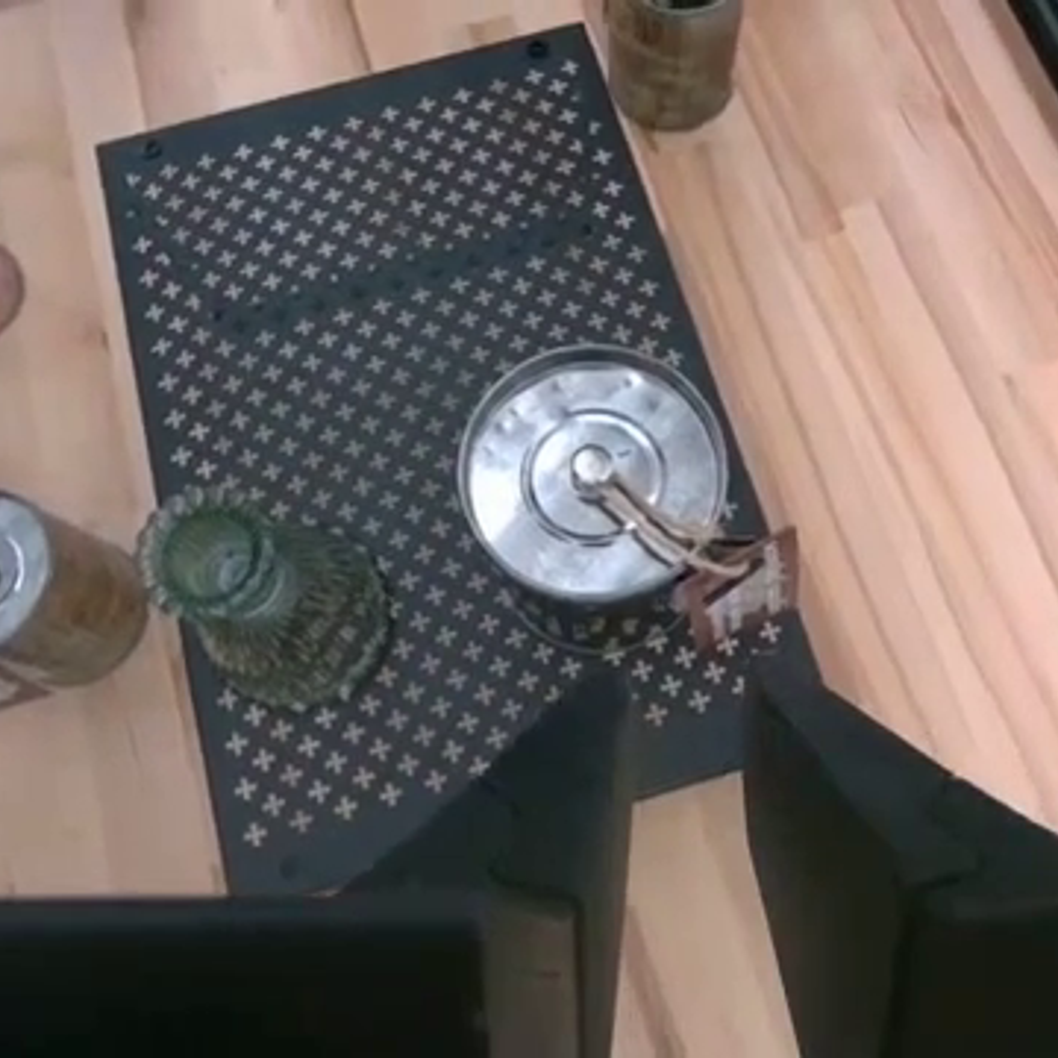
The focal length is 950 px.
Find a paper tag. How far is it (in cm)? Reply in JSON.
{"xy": [730, 603], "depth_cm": 27.3}
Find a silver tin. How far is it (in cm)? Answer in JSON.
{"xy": [592, 407], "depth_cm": 27.6}
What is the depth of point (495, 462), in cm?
27.1
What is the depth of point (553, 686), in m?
0.339
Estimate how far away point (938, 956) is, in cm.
6.0
